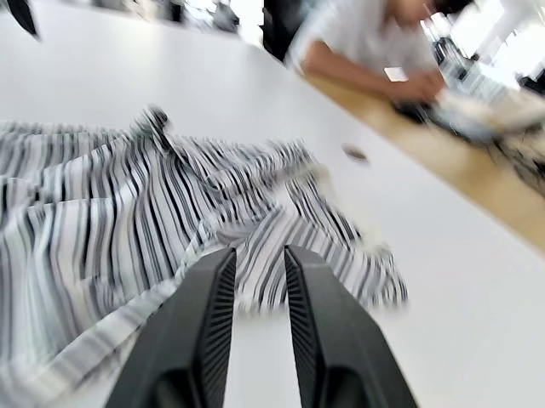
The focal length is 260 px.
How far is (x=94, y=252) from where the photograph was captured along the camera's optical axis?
0.168 metres

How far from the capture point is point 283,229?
8.92 inches

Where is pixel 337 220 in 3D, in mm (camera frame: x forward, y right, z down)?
(264, 69, -2)

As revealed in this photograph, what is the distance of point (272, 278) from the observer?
0.635ft

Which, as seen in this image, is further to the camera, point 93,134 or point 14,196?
point 93,134

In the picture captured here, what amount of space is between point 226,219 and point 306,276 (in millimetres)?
155

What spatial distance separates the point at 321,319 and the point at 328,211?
8.54 inches

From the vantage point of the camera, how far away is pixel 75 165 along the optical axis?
215 millimetres

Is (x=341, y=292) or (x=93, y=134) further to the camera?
(x=93, y=134)

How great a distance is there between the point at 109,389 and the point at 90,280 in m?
0.058

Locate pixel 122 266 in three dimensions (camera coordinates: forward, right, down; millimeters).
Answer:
(170, -97, 29)

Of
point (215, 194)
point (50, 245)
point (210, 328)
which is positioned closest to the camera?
point (210, 328)

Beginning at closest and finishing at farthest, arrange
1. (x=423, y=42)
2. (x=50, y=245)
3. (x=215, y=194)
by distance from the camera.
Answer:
(x=50, y=245) < (x=215, y=194) < (x=423, y=42)

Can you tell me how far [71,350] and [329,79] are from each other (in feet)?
2.502

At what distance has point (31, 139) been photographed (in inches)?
9.00

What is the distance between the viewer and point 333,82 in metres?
0.691

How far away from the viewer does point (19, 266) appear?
0.489ft

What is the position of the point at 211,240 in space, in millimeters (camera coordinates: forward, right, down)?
(191, -43, 13)

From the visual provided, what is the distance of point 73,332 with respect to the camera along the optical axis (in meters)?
0.136

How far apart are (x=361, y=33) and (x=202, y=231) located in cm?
81.2

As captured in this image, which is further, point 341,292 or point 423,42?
point 423,42

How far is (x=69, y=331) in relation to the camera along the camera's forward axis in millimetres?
135
